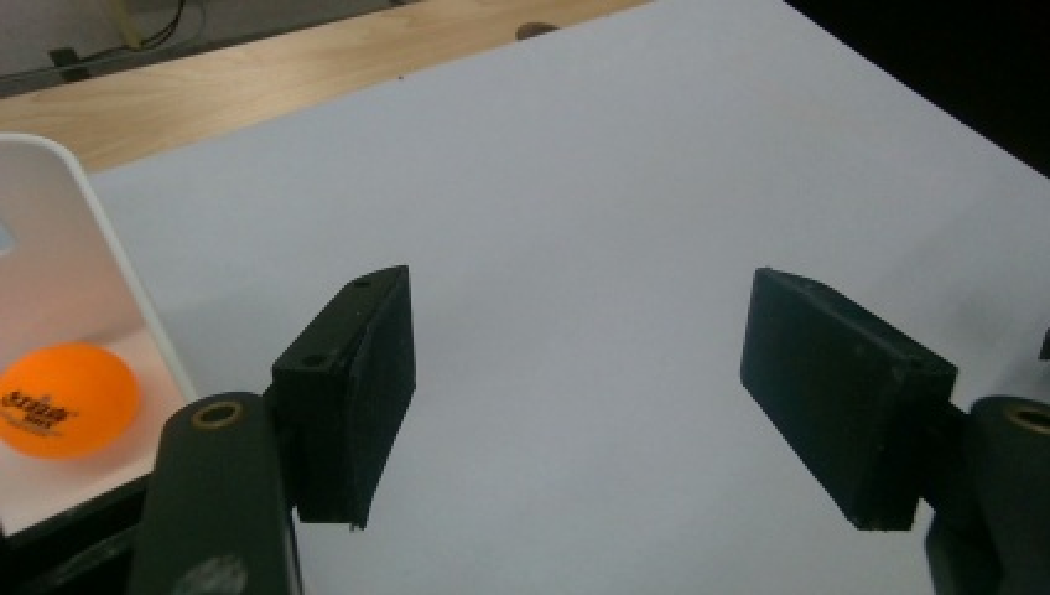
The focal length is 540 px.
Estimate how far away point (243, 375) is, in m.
0.24
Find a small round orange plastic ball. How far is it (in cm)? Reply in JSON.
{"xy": [60, 400], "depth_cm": 19.1}
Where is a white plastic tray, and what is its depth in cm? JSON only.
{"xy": [75, 234], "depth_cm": 19.1}
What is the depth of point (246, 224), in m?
0.28
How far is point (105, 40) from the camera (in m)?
1.35
